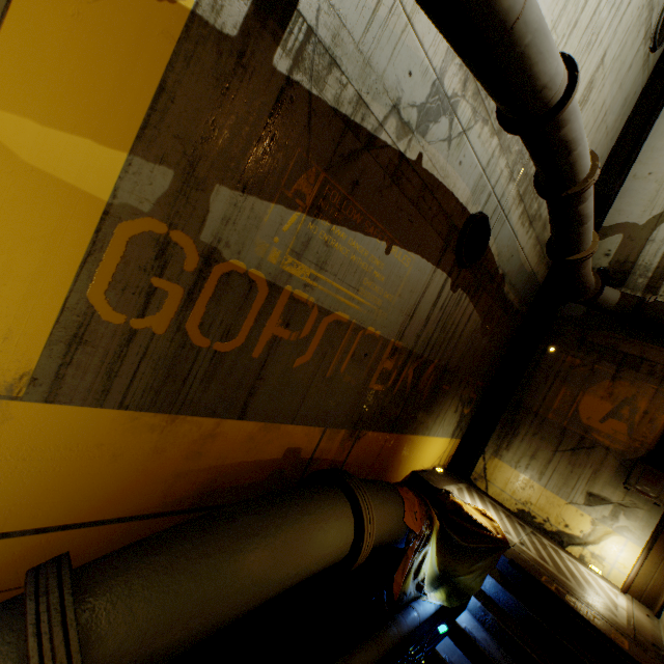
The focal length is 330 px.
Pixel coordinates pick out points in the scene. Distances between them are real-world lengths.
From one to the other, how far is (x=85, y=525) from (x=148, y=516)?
496 mm

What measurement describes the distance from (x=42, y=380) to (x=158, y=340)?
2.38 feet

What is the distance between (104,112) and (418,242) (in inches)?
132

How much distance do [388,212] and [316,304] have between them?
1320mm

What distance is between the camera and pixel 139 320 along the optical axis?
243 cm

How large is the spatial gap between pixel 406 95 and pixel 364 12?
785 millimetres

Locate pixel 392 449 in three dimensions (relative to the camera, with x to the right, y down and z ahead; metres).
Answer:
(1.06, 2.07, 5.82)

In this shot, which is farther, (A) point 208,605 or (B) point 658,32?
(B) point 658,32

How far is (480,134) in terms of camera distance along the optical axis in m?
4.27

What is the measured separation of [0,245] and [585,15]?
7.58m

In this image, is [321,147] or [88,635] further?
[321,147]

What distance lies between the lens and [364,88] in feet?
9.68

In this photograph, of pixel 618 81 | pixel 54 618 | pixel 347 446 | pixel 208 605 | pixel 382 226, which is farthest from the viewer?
pixel 618 81

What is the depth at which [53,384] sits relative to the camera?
222cm

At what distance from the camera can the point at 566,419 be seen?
22.9 ft

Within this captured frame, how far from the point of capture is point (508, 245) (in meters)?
5.93

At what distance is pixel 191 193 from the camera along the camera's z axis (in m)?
2.35

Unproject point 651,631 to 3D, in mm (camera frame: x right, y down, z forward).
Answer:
(4643, 4356, 4832)

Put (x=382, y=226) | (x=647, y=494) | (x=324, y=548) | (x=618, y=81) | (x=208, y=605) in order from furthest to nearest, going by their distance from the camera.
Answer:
(x=618, y=81) → (x=647, y=494) → (x=382, y=226) → (x=324, y=548) → (x=208, y=605)

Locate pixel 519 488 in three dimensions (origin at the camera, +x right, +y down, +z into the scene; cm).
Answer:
(405, 337, 718)

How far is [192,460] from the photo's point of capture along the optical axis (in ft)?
10.4

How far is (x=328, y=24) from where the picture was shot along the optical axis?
255 centimetres

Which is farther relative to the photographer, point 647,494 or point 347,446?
point 647,494
